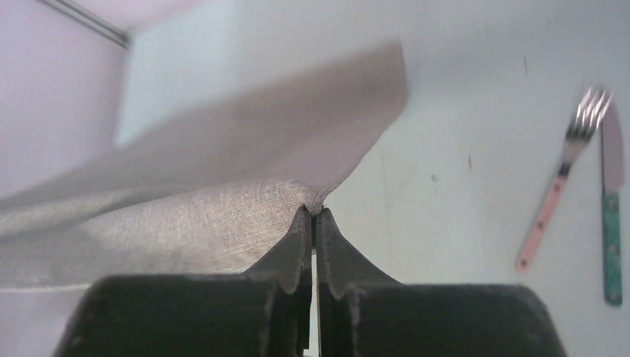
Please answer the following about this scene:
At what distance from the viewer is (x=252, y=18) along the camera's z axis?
662mm

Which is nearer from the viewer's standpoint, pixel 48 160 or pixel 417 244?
pixel 417 244

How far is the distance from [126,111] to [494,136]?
82.7 centimetres

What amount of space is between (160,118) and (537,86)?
2.373ft

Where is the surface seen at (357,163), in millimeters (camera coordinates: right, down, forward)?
(60, -23, 486)

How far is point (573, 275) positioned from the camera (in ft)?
1.131

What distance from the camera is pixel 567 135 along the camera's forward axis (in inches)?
14.62

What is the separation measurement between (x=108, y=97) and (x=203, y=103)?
37.0 cm

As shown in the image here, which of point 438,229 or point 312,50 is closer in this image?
point 438,229

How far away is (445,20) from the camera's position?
469 mm

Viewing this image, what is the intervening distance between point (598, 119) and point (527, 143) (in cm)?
7.2

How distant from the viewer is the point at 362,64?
519 mm

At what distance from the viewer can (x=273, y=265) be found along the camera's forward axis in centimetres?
8.2

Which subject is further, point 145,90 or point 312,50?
point 145,90

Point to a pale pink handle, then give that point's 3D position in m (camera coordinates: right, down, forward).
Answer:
(559, 190), at (0.275, 0.013, 0.361)

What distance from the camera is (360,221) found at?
18.43 inches

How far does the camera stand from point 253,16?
0.662 meters

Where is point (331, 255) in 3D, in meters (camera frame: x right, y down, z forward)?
(0.004, 0.022, 0.090)

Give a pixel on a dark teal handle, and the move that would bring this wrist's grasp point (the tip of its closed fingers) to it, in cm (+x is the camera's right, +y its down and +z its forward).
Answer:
[611,201], offset (31.7, 0.7, 19.0)
